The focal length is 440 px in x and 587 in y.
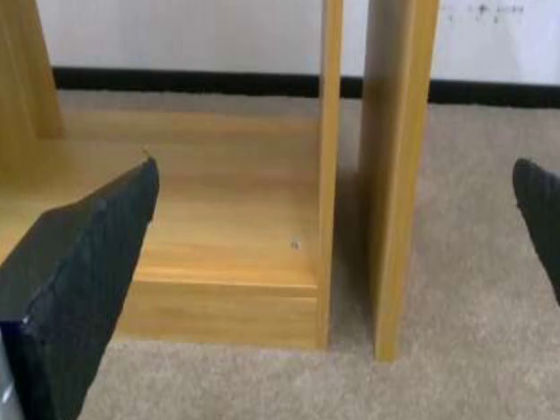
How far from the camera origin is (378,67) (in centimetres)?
60.9

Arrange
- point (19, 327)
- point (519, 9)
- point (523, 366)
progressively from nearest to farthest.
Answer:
point (19, 327) < point (523, 366) < point (519, 9)

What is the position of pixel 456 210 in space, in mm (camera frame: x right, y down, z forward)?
(350, 1, 849)

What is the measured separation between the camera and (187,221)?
2.274 ft

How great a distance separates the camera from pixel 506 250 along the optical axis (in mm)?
771

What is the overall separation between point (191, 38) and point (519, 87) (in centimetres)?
87.0

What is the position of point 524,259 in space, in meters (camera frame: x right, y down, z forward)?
(0.436, 0.067, 0.756)

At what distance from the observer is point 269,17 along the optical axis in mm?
1110

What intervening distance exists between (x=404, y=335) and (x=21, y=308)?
2.107 feet

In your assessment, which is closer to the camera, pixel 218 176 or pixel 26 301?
pixel 26 301

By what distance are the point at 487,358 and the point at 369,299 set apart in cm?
18.1

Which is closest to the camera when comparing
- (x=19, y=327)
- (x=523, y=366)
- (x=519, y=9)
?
(x=19, y=327)

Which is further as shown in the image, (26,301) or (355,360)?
(355,360)

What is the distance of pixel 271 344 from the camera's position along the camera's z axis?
2.116ft

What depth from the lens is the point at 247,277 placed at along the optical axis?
0.612m

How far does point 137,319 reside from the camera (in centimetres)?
64.4

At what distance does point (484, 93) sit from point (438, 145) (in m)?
0.234

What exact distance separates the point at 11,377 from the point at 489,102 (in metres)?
1.234

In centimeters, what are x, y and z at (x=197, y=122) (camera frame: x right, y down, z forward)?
(-16.8, -13.3, 89.3)

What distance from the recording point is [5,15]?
0.773 metres

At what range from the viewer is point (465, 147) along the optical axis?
3.269 feet

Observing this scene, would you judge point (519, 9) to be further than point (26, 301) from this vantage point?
Yes

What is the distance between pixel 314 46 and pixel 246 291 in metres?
0.670
